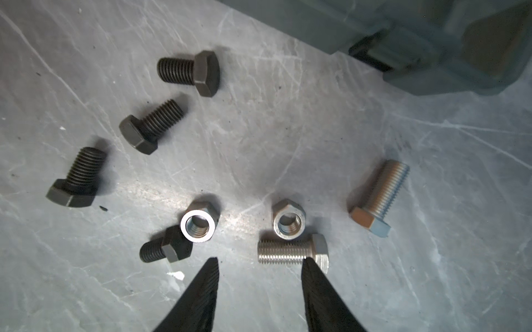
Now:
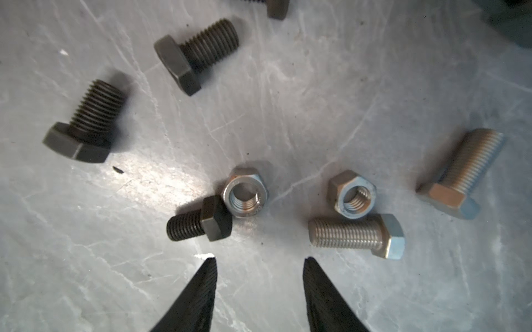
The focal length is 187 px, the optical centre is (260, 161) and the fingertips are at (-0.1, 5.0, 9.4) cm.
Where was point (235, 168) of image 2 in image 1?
[192, 202]
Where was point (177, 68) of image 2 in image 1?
[134, 141]
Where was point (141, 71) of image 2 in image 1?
[116, 136]
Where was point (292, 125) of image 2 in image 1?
[234, 166]
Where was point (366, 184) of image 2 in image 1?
[295, 211]
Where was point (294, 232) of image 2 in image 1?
[247, 251]
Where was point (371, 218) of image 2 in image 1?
[308, 237]
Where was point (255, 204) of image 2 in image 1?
[208, 230]
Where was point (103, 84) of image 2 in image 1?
[88, 150]
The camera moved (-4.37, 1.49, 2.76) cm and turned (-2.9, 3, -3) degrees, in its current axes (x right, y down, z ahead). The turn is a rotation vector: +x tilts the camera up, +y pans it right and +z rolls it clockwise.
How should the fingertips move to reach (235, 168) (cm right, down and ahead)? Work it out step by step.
Match in image 1: (192, 202)
Lens distortion: small
Without the rotation = (192, 202) rotated by (2.9, -3, 3) degrees = (180, 189)
Disparity in x = 180 − 235 = -55 px
Pixels from centre = 180 − 260 = -80 px
Depth = (focal length × move right − pixels from centre × move ahead) / disparity = (187 × (-4.37) − (-80) × 2.76) / (-55) = (-817.19 − (-220.8)) / (-55) = -596.39 / (-55) = 10.8 cm
Right of the camera = (x − centre x) × depth / focal length = (235 − 260) × 10.8 / 187 = -1.4 cm
Down from the camera = (y − centre y) × depth / focal length = (168 − 161) × 10.8 / 187 = 0.4 cm
Offset = (right, down, depth) − fingertips = (-1.4, 0.4, 10.8) − (-0.1, 5.0, 9.4) = (-1.3, -4.6, 1.4) cm
Is that point where the fingertips would close? no
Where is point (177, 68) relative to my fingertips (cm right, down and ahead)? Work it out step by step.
Match in image 1: (134, 141)
Lens distortion: small
Without the rotation = (134, 141) rotated by (2.9, -3, 3) degrees = (120, 123)
Disparity in x = 120 − 177 = -57 px
Pixels from centre = 120 − 260 = -140 px
Depth = (focal length × move right − pixels from centre × move ahead) / disparity = (187 × (-4.37) − (-140) × 2.76) / (-57) = (-817.19 − (-386.4)) / (-57) = -430.79 / (-57) = 7.6 cm
Right of the camera ≈ -3.3 cm
Down from the camera ≈ -3.5 cm
Offset = (right, down, depth) − fingertips = (-3.3, -3.5, 7.6) − (-0.1, 5.0, 9.4) = (-3.2, -8.5, -1.8) cm
Is that point where the fingertips would close? no
